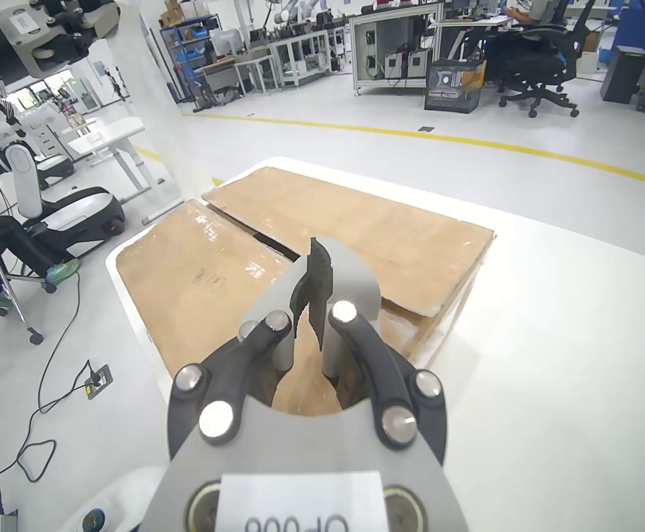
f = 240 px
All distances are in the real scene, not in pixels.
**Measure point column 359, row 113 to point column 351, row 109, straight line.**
0.8 feet

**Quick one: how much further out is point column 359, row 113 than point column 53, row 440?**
6.1 feet

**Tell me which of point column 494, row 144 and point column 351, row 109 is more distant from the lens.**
point column 351, row 109

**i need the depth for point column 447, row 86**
7.2 feet

